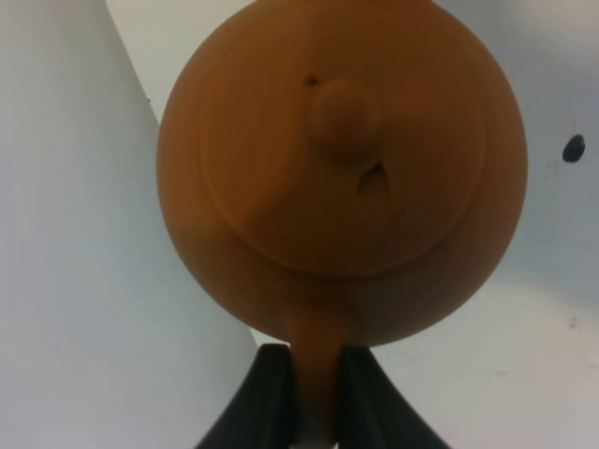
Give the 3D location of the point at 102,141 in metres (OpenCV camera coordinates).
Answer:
(-0.110, -0.046, 0.322)

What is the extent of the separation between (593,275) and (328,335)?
133mm

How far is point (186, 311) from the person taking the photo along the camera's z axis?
356 millimetres

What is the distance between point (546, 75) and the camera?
172mm

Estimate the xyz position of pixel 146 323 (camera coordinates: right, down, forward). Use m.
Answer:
(-0.092, 0.061, 0.346)

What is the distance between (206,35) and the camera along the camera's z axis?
251 millimetres

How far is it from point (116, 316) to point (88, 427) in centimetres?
7.4

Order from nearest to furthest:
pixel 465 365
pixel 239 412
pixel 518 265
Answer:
pixel 239 412
pixel 518 265
pixel 465 365

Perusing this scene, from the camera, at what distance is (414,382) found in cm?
28.0

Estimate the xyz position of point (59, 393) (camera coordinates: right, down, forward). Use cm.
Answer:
(-14.3, 10.2, 34.3)

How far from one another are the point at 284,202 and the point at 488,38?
11.2 centimetres

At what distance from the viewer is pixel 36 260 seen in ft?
1.065

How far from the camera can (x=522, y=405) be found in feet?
0.801

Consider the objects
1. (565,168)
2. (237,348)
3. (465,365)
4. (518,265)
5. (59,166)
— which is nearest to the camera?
(565,168)

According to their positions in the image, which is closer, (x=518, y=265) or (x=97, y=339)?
(x=518, y=265)

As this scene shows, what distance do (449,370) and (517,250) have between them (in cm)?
7.9

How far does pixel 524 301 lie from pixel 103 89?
0.238 m

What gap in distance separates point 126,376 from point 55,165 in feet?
0.436

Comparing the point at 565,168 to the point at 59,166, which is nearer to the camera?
the point at 565,168

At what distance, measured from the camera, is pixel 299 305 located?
10.4 centimetres

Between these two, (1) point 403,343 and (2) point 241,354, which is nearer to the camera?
(1) point 403,343

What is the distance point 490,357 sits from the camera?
241 millimetres

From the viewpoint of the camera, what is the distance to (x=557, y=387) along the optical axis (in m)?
0.228
